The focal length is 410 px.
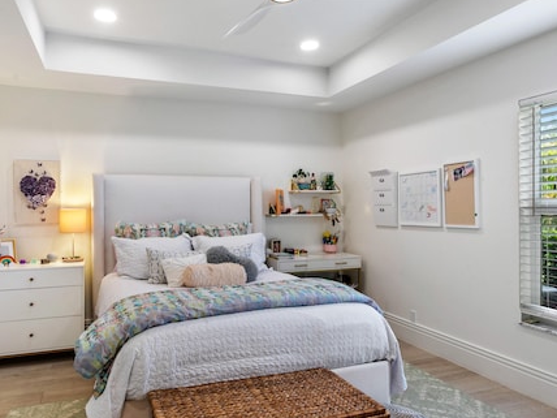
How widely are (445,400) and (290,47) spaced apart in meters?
3.02

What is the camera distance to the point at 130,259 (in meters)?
3.39

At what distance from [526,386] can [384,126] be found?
2538 millimetres

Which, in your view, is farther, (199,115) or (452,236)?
(199,115)

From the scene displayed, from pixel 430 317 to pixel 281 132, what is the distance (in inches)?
96.1

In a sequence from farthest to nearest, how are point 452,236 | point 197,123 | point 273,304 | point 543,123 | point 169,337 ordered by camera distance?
point 197,123 > point 452,236 > point 543,123 > point 273,304 > point 169,337

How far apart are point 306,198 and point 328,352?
270cm

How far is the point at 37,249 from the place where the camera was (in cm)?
366

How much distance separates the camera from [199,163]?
4348 mm

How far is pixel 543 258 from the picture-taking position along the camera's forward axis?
2.97 m

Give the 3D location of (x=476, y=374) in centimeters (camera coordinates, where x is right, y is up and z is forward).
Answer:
(150, -126, 333)

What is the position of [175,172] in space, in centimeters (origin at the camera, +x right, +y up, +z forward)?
(-109, 38, 423)

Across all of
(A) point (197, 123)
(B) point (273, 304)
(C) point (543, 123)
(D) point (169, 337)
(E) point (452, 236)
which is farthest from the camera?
(A) point (197, 123)

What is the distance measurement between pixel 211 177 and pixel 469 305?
102 inches

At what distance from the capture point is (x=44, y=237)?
3.70 metres

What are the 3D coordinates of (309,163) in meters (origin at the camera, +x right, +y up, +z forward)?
(0.34, 0.53, 4.89)

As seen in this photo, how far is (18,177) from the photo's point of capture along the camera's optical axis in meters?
3.60

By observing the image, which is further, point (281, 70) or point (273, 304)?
point (281, 70)

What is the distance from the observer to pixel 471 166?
3.39 metres

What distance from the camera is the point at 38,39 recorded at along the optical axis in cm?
289

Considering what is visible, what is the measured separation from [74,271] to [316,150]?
2944mm

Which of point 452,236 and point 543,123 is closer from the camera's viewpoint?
point 543,123

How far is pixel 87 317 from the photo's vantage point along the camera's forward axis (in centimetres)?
380
